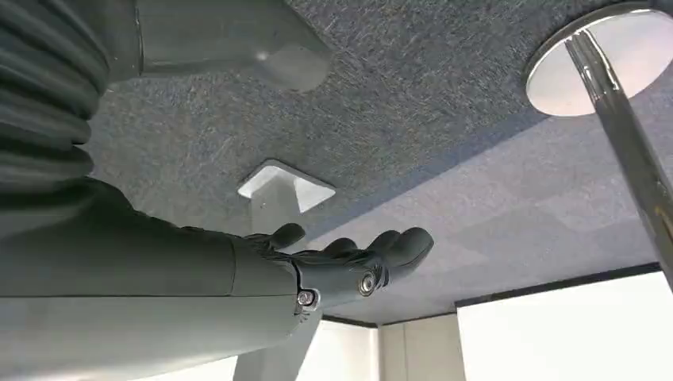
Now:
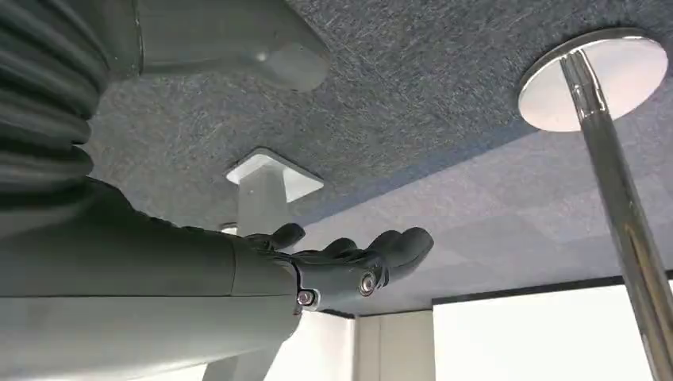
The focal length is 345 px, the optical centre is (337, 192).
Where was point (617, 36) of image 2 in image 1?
[623, 11]
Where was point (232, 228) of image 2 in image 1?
hidden
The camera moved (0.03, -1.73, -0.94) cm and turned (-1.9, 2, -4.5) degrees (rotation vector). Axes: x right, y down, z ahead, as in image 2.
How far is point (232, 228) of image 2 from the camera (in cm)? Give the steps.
Match in image 1: hidden, so can't triangulate
Estimated depth ≈ 173.6 cm
